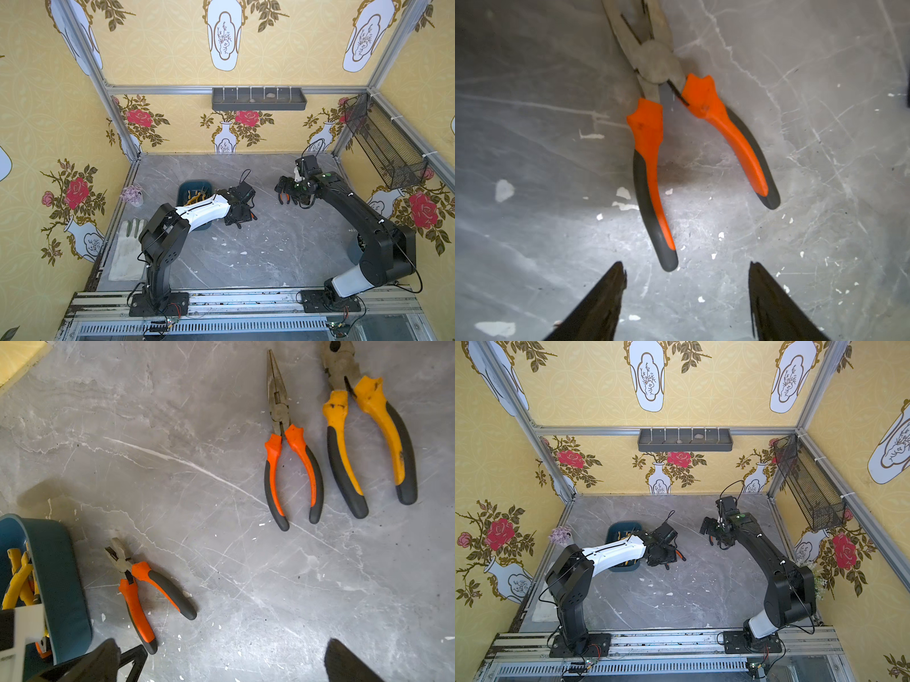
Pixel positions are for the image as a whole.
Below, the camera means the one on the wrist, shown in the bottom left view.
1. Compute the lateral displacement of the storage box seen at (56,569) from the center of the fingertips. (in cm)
left by 24.7
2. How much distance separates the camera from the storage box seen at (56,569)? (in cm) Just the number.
32.2
